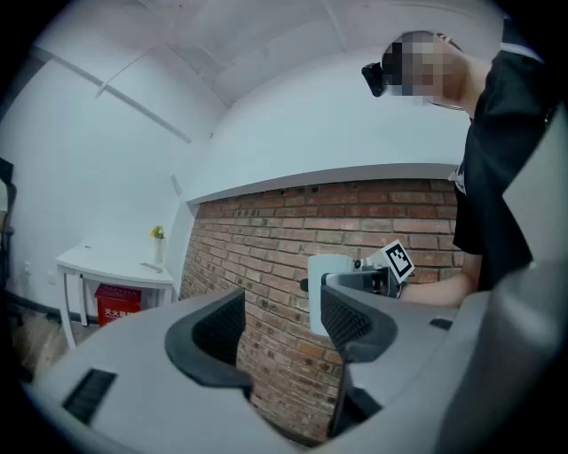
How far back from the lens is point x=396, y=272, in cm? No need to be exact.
17 cm.

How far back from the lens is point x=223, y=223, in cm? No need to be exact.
93 cm.

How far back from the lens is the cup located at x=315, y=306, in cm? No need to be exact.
19 cm.

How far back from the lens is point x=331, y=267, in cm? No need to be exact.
19 cm.

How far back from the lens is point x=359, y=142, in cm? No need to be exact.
42 cm.

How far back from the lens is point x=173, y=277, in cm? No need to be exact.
104 cm.

